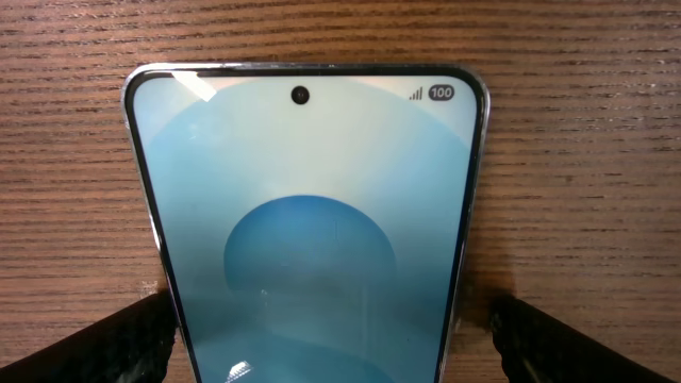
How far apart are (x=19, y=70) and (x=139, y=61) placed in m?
0.026

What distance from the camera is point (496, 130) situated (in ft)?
0.255

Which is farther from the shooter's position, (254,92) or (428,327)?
(428,327)

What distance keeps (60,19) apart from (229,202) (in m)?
0.050

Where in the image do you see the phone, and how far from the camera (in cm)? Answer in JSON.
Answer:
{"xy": [320, 234], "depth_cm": 7.9}

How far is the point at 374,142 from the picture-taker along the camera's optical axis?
0.071 meters

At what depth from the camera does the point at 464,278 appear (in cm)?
9.3

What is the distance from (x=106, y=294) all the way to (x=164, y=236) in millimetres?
35

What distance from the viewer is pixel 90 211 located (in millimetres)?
86

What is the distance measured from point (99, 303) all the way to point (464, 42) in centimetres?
11.7

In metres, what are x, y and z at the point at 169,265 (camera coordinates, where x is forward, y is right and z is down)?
(0.084, -0.042, 0.018)

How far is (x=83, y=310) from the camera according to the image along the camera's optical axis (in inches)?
3.90

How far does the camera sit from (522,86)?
0.074 m

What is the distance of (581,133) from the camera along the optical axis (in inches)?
3.05

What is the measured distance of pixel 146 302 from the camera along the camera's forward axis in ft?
0.279

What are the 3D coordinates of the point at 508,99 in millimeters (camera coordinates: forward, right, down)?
(75, 36, -20)

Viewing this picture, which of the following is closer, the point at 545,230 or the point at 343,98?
the point at 343,98
